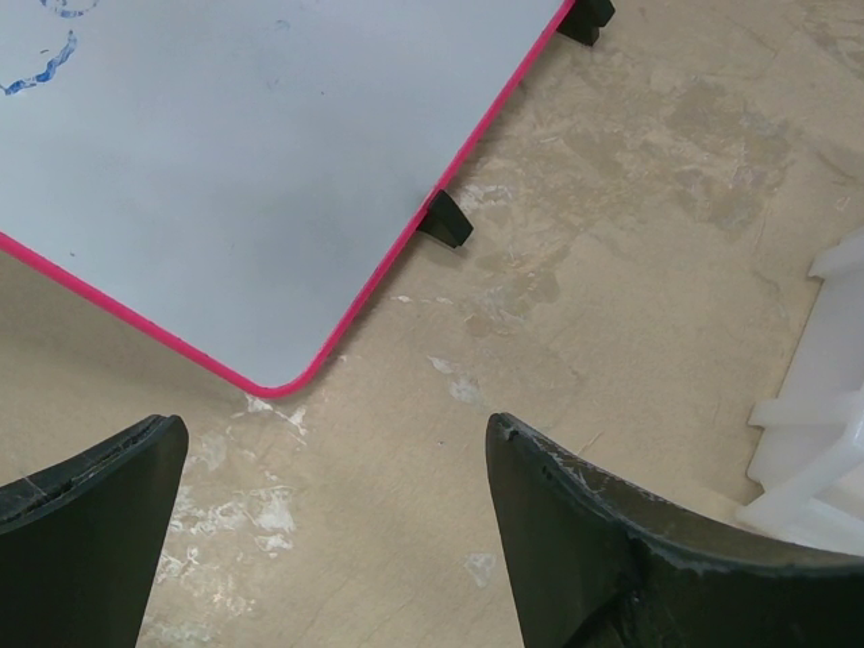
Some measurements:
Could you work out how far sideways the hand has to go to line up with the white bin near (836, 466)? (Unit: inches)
Right by 7.9 inches
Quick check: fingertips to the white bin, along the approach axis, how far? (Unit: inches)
Roughly 1.4 inches
